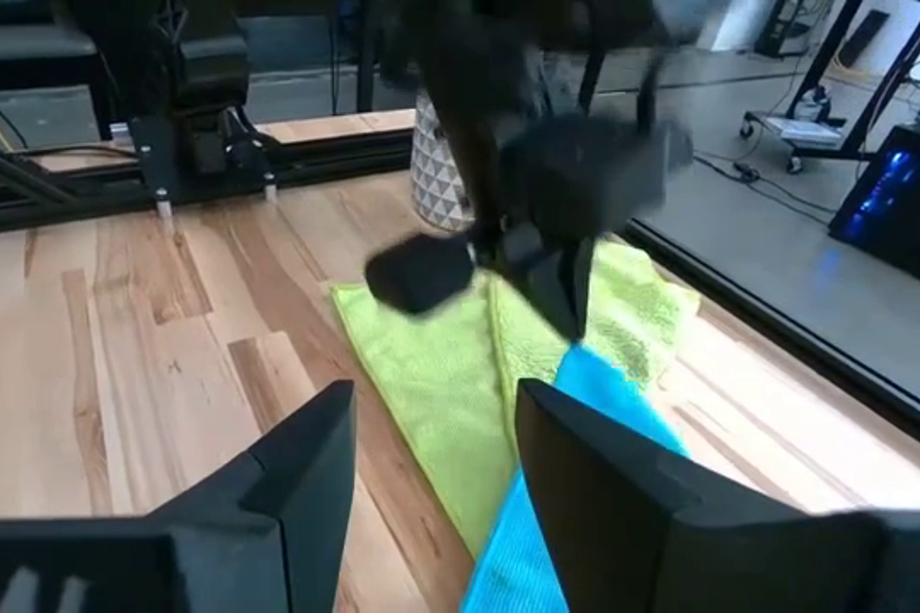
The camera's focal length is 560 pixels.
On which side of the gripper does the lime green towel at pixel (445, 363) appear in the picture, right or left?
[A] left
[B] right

[B]

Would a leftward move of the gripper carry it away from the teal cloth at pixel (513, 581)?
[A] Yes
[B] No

[A]

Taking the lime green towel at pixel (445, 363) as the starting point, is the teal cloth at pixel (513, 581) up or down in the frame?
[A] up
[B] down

[B]

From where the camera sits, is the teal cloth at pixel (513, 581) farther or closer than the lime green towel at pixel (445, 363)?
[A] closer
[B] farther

[A]

